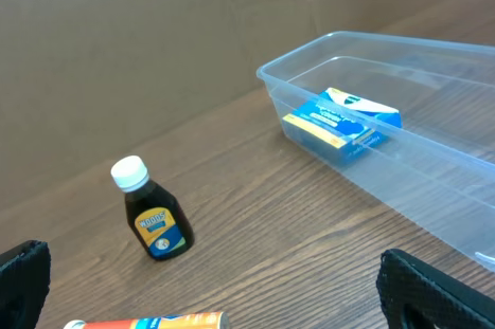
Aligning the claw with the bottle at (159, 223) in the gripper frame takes 51 mm left and 143 mm down.
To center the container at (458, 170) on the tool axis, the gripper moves 149 mm right and 36 mm down.
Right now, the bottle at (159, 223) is 240 mm from the gripper tips.
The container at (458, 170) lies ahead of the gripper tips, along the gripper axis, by 107 mm.
